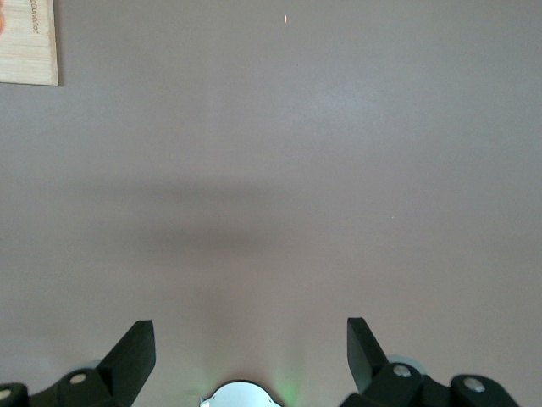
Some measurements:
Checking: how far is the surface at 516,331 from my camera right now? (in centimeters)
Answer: approx. 67.3 cm
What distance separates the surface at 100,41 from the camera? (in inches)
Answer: approx. 23.0 in
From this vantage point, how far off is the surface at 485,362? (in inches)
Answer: approx. 27.2 in
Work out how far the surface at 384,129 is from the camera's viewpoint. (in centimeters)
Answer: approx. 59.9 cm
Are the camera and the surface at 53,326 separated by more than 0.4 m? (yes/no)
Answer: yes
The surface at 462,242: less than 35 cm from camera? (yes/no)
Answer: no
